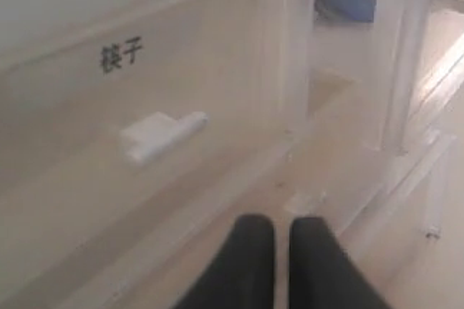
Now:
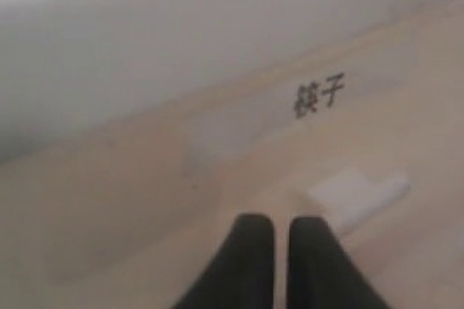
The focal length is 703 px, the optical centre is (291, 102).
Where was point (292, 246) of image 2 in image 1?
on the gripper
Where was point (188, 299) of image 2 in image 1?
on the gripper
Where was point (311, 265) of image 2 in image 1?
on the gripper
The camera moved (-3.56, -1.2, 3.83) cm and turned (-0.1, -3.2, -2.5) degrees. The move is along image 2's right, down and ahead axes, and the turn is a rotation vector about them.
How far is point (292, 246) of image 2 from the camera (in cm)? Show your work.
Match in image 1: it moves with the camera, so can't triangulate
Estimated depth ≈ 10.2 cm
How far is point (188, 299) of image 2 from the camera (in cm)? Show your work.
Match in image 1: it moves with the camera, so can't triangulate
Estimated depth ≈ 8.5 cm
